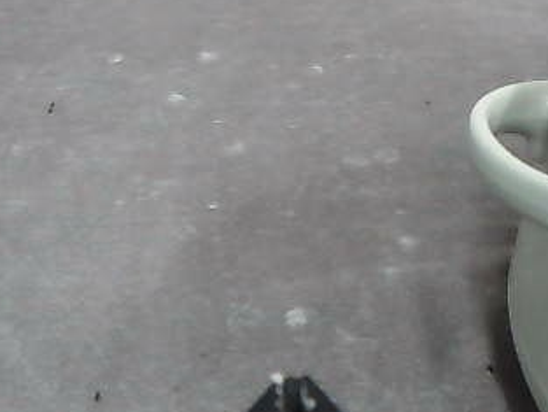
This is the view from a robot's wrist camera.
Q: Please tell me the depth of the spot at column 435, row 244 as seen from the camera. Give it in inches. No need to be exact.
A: The range from the camera to the spot at column 435, row 244 is 15 in.
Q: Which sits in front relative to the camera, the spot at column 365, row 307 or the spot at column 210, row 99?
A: Comparing the spot at column 365, row 307 with the spot at column 210, row 99, the nearer to the camera is the spot at column 365, row 307.
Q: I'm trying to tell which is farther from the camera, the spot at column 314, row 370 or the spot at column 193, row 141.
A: Of the spot at column 314, row 370 and the spot at column 193, row 141, the one farther from the camera is the spot at column 193, row 141.
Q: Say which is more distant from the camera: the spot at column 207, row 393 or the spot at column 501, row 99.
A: Ranking the spot at column 207, row 393 and the spot at column 501, row 99 by depth, the farther comes out as the spot at column 207, row 393.
